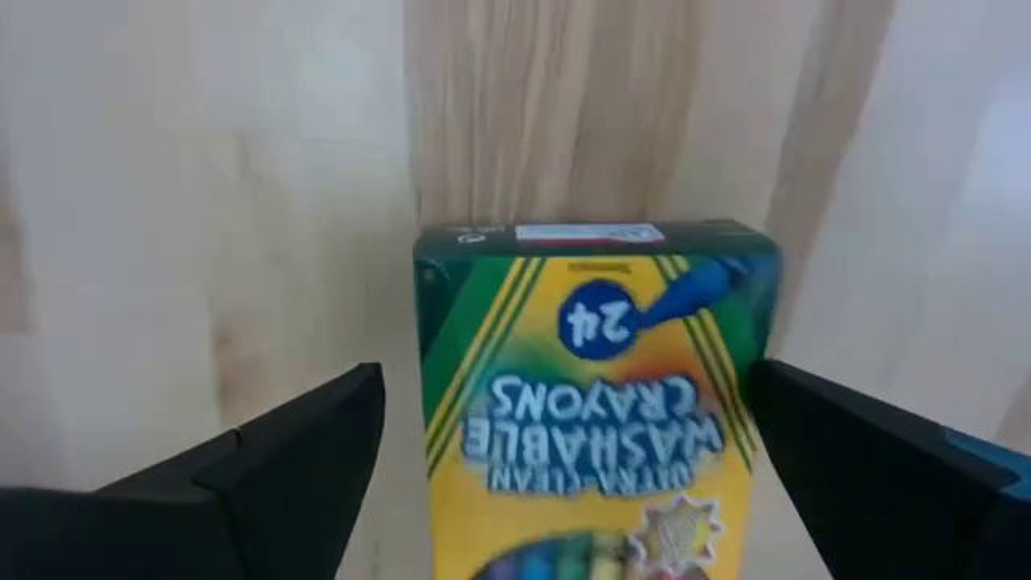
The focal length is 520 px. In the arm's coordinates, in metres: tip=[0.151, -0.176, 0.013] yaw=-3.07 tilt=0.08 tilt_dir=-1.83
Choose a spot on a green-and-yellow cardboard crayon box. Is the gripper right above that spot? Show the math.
Green-and-yellow cardboard crayon box: at (596, 387)
Spot straight below the gripper: (568, 386)
Gap right in the picture ≈ 0.006 m
Gap up in the picture ≈ 0.002 m
Picture right, in the arm's axes = (cos(yaw), sin(yaw)) = (cos(-3.07), sin(-3.07)) = (-0.997, -0.072)
Picture up, in the arm's axes = (-sin(yaw), cos(yaw)) = (0.072, -0.997)
Move = gap right × picture right + gap up × picture up = 0.006 × (-0.997, -0.072) + 0.002 × (0.072, -0.997) = (-0.006, -0.002) m
Target = tip + move = (0.151, -0.176) + (-0.006, -0.002) = (0.145, -0.178) m
Length of the move = √((-0.006)² + (-0.002)²) = 0.006 m
Lined up (within 0.02 m)? 0.006 < 0.02, so yes
